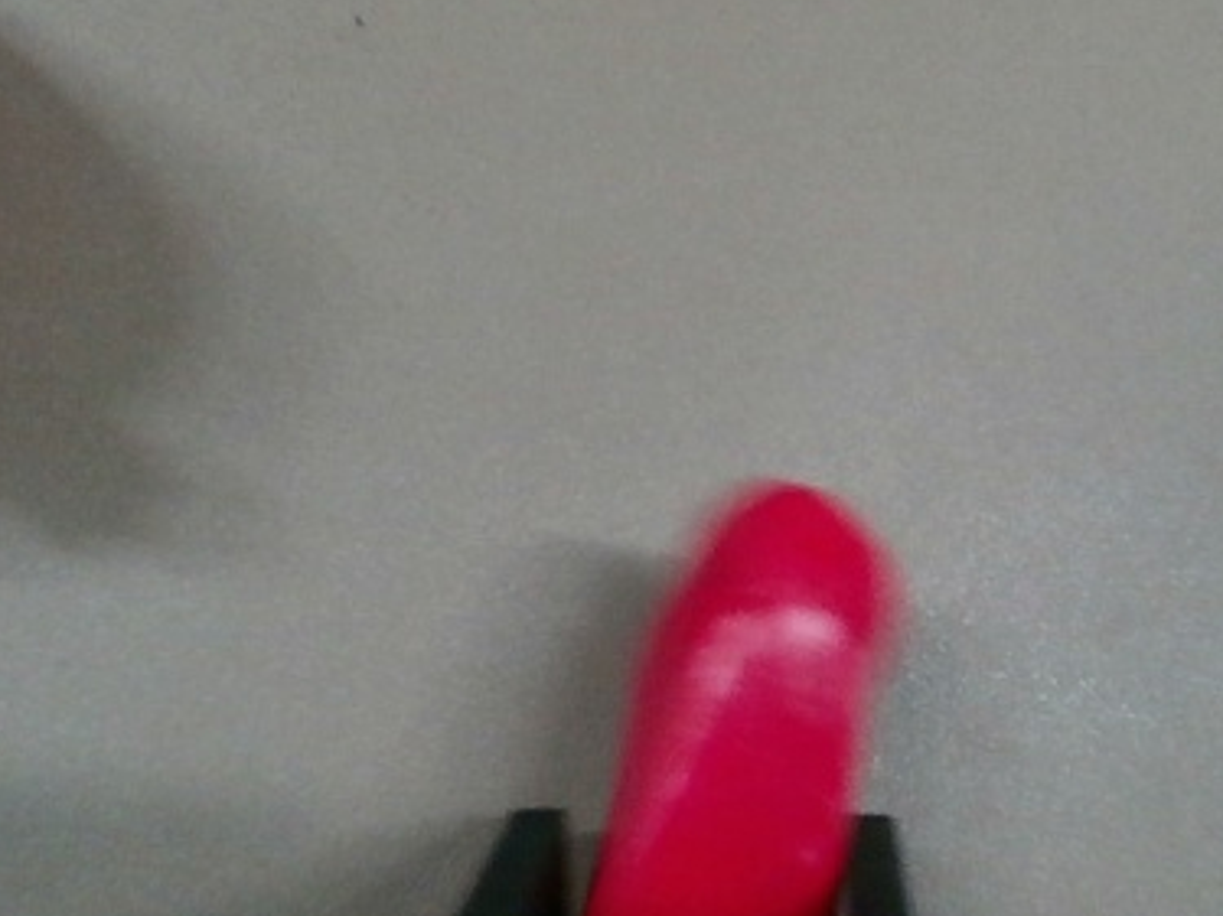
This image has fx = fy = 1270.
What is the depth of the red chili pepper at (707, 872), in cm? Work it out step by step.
Physical size ≈ 2.6 cm
Edges: (604, 843), (833, 909)
Size in the image = √((833 - 604)² + (909 - 843)²) = 238 px
Distance from the camera = focal length · physical size / size in the image = 1270 · 2.6 / 238 = 13.9 cm
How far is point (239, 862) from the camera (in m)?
0.160
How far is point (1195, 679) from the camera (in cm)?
19.3
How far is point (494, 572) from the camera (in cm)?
17.4
